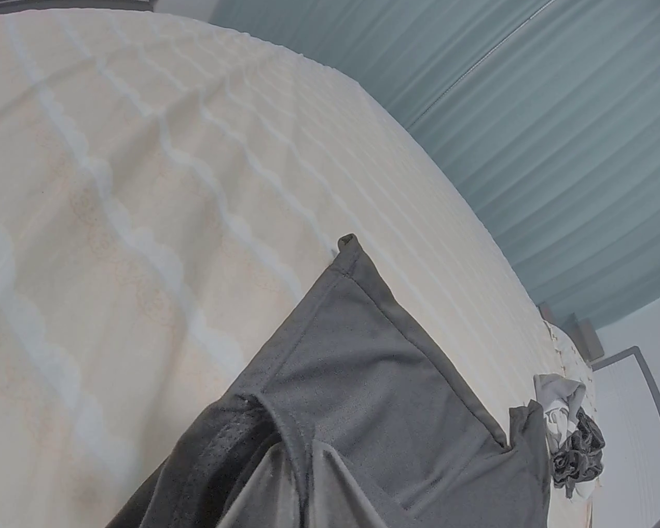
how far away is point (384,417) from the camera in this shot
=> 168 mm
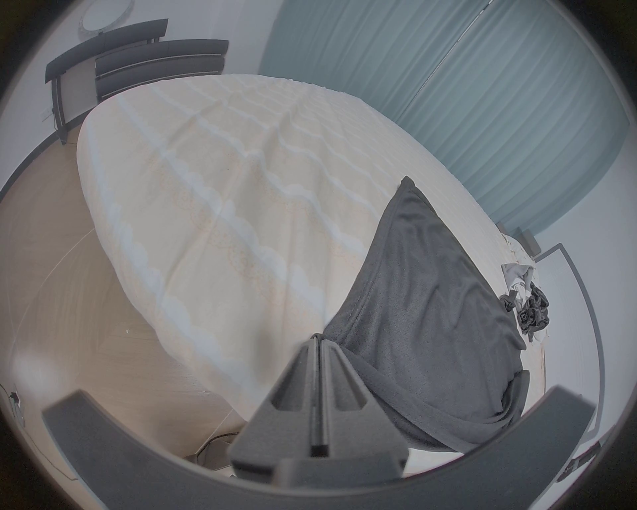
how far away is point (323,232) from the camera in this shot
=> 163 mm
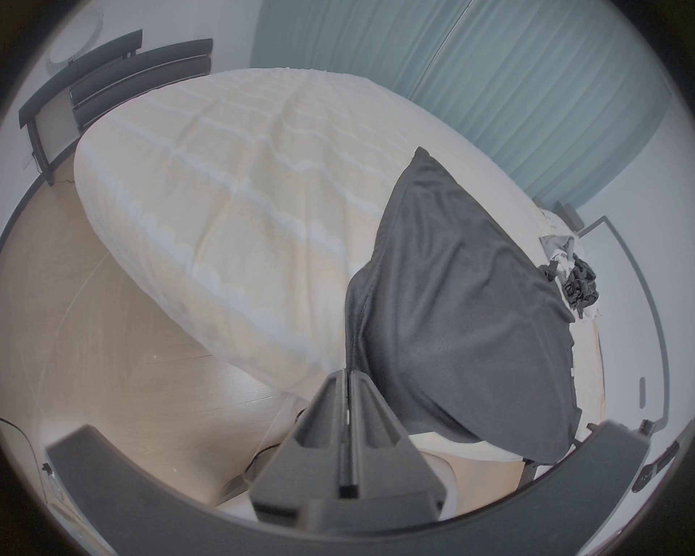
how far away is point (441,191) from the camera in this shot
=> 263 mm
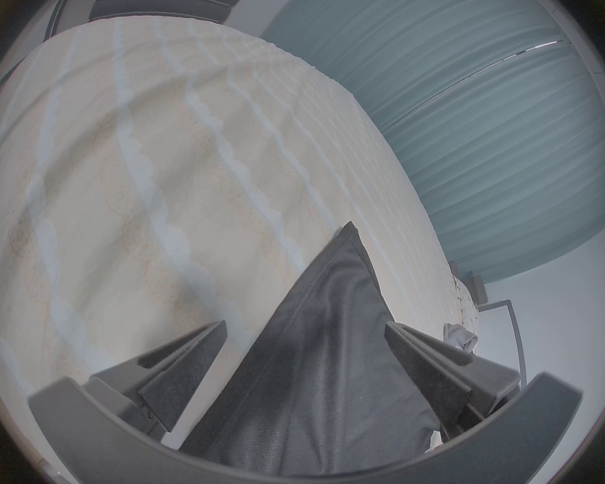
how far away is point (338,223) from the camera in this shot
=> 217 mm
